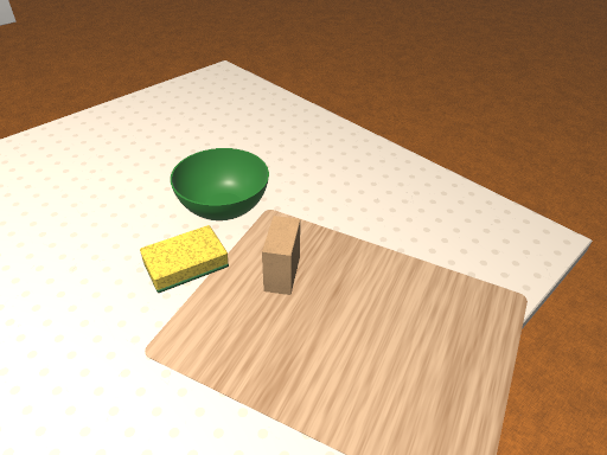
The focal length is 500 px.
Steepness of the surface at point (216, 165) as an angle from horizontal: 65°
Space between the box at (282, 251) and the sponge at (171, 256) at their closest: 6.2 centimetres
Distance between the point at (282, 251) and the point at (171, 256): 17.1 centimetres
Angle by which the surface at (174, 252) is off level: 0°
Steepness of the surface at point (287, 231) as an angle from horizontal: 0°
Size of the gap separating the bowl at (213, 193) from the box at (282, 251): 6.9 centimetres
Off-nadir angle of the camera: 48°
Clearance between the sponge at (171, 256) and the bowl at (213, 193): 1.4 centimetres
